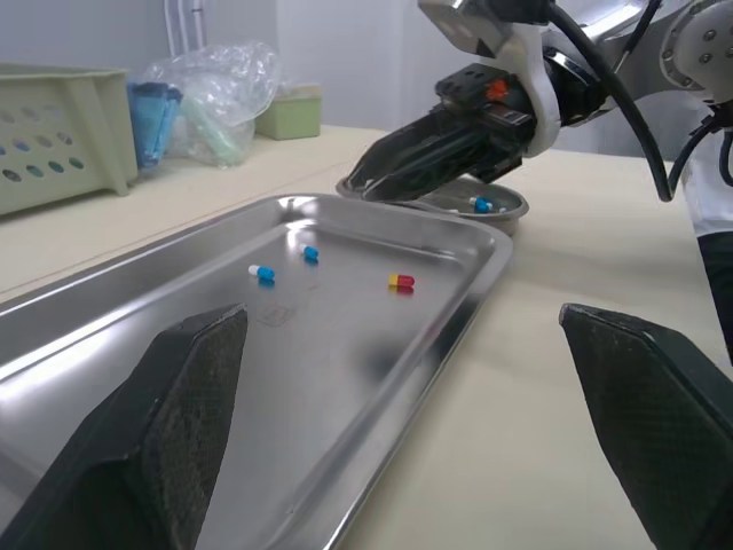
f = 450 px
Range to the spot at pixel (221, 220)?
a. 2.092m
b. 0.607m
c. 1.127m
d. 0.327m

d.

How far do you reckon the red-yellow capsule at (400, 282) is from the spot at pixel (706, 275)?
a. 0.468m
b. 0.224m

b.

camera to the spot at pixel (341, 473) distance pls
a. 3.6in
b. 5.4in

b.

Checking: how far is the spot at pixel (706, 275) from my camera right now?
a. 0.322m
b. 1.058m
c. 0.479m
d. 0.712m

a.

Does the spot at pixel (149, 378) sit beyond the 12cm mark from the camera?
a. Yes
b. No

b.

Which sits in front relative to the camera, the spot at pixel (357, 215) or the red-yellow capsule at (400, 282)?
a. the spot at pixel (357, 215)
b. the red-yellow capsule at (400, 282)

b.

